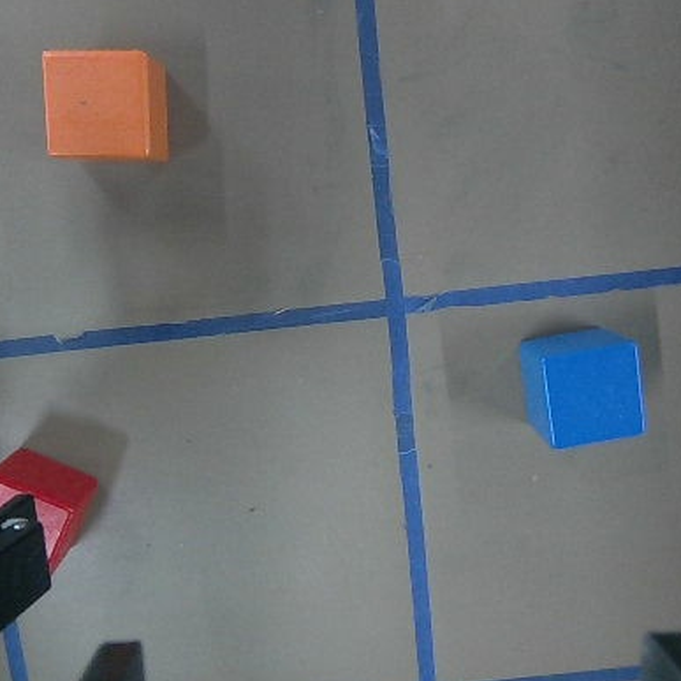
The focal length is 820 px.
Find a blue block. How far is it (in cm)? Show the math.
Position in the image: (583, 396)
Edges: (574, 333), (593, 443)
Apparent size = √((593 − 574)² + (443 − 333)²) = 112 px
Real size ≈ 5.8 cm
Depth = focal length × real size ÷ apparent size = 820 × 5.8 ÷ 112 = 42.5 cm
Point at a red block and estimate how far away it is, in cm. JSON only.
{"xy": [64, 491], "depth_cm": 43.9}
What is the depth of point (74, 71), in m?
0.382
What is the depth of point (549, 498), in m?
0.475
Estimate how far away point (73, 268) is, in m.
0.449
